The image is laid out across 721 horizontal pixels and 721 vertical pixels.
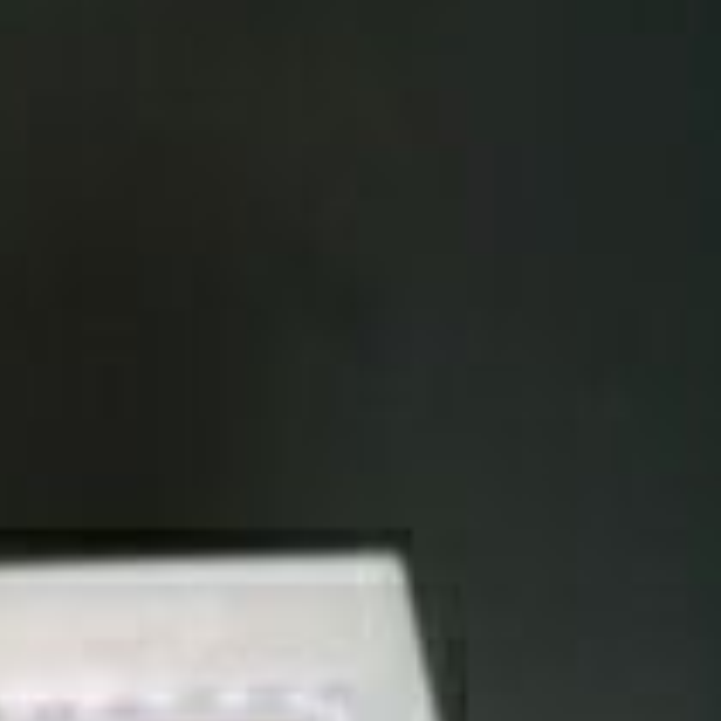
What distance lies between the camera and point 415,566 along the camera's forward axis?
147 mm

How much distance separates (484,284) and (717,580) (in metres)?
0.040

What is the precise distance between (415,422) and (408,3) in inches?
1.19

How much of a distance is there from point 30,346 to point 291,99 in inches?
1.51

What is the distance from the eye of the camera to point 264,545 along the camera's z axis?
145 mm

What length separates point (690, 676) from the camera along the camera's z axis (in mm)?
152

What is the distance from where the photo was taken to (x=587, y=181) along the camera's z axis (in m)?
0.141

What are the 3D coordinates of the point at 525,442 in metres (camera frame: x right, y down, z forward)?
(0.022, 0.006, 0.145)

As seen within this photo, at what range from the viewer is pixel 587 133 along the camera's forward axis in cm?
14.0

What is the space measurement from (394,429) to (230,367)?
0.073ft

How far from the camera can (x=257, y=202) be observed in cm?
13.8

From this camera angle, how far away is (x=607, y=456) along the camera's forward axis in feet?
0.480

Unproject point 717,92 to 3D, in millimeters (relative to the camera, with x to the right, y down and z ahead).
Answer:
(44, -18, 141)

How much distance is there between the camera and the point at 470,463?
145 millimetres

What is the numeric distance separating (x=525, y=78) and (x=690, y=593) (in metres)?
0.046

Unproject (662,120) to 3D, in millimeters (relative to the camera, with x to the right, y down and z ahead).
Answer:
(37, -17, 140)

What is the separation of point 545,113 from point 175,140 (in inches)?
1.83

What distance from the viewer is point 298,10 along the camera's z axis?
135mm
